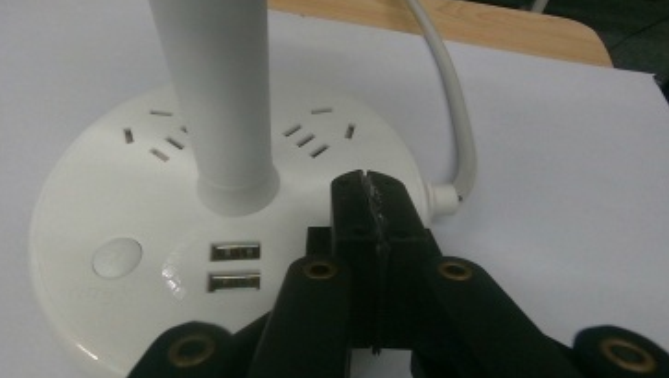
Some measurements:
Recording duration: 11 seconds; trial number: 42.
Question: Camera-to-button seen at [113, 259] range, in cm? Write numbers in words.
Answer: ten centimetres

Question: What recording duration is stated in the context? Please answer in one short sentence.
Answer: The stated recording duration is 11 seconds.

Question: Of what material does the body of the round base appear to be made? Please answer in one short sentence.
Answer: The body of the round base appears to be made of plastic.

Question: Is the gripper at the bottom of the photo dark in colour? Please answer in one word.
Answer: Yes

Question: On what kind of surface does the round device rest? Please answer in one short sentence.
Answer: The device rests on a plain, pale, flat surface.

